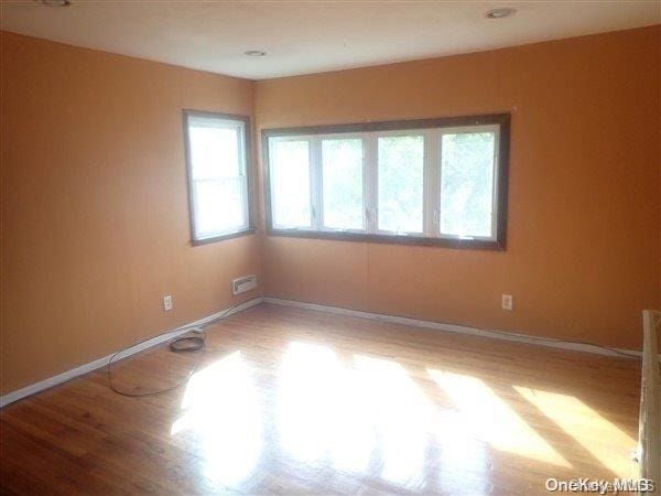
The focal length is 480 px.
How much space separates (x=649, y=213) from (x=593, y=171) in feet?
1.54

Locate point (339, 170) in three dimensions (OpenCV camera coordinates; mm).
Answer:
(90, -749, 4648)

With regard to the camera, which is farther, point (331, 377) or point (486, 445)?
point (331, 377)

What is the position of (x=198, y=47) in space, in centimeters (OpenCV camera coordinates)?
(-95, -145, 349)

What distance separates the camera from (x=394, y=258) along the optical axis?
448cm

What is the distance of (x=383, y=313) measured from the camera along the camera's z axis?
4.62m

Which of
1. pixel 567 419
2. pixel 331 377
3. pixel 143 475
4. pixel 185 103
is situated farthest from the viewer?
pixel 185 103

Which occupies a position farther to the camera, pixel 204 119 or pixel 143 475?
pixel 204 119

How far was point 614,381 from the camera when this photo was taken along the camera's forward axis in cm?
325

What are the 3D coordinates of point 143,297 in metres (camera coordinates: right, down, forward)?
(-1.55, 0.41, 3.99)

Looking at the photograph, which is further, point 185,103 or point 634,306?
point 185,103

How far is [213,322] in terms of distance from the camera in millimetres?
4656

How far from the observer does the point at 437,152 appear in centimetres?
409

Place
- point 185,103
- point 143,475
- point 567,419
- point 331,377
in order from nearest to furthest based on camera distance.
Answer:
1. point 143,475
2. point 567,419
3. point 331,377
4. point 185,103

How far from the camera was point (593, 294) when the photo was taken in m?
3.67

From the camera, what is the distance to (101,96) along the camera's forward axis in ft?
11.6

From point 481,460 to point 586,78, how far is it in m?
2.72

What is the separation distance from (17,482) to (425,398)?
7.49 feet

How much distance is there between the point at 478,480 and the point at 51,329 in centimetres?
289

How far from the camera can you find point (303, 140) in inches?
188

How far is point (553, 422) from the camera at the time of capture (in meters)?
2.78

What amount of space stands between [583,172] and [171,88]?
3344mm

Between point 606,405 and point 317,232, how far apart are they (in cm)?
286
